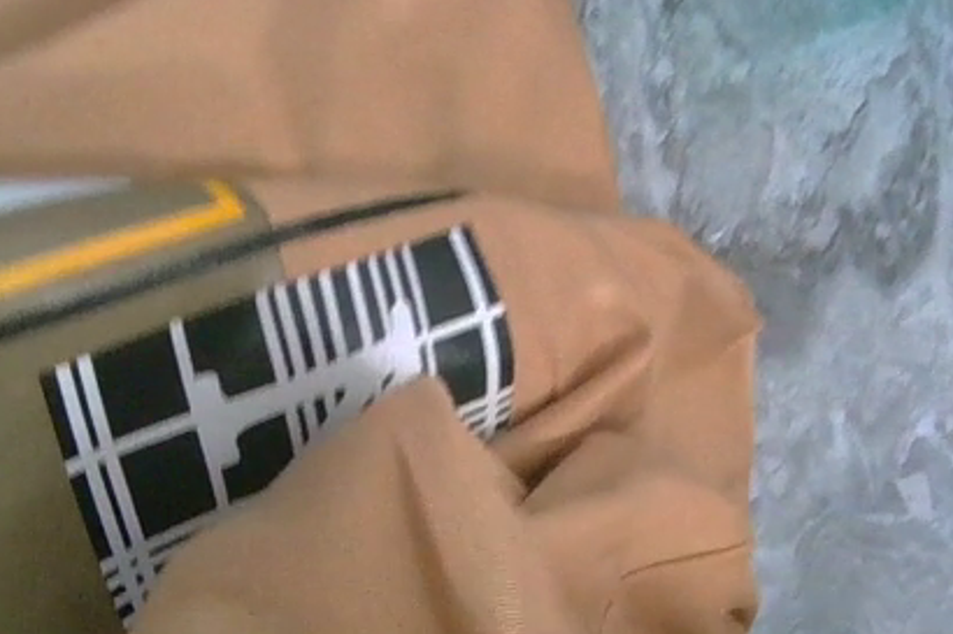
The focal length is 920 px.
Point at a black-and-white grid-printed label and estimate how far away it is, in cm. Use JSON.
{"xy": [182, 419], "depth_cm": 13.1}
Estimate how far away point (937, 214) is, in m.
0.397
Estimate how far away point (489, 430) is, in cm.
17.0
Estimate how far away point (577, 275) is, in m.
0.174
